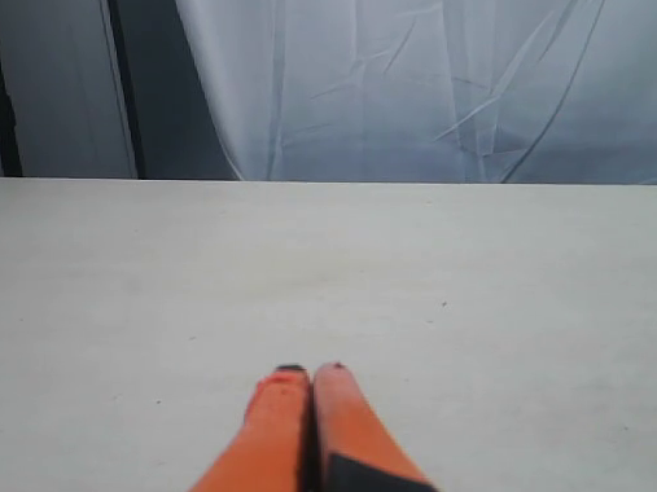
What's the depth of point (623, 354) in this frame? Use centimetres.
45.1
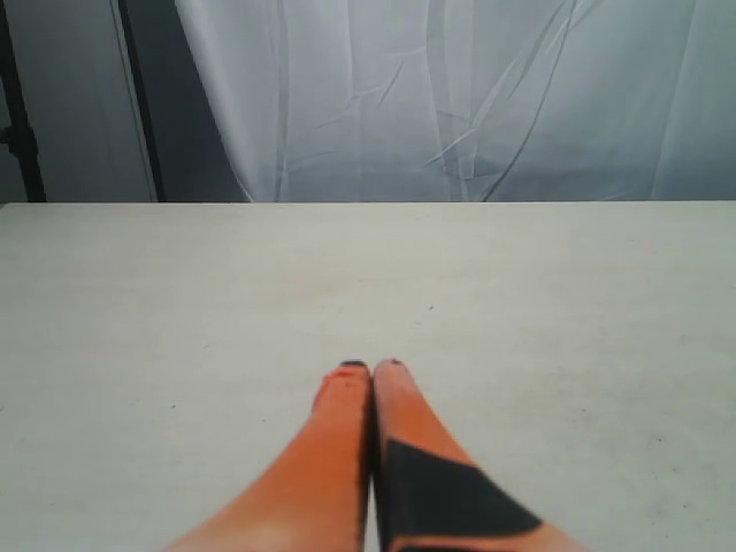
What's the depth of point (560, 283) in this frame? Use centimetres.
54.6
